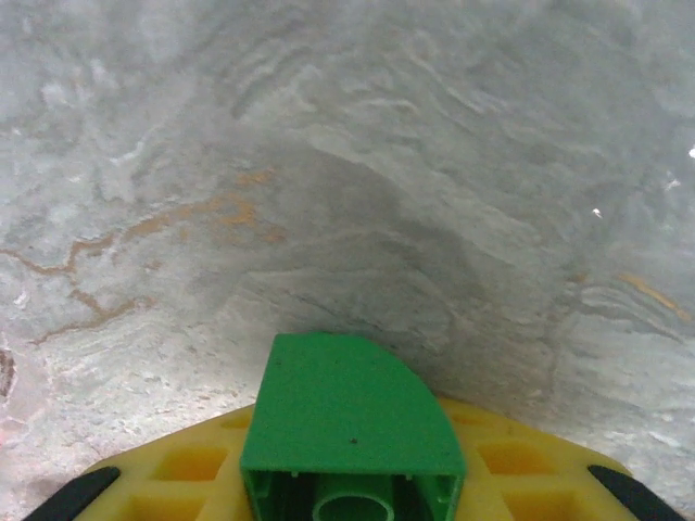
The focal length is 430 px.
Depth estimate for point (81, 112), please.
7.7cm

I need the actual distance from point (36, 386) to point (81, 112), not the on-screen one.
9.2cm

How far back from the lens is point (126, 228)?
8.7cm

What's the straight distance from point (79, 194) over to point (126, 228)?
1.1cm

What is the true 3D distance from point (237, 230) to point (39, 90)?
4.3cm

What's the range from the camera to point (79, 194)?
8.6cm

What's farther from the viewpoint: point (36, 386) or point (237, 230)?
Point (36, 386)

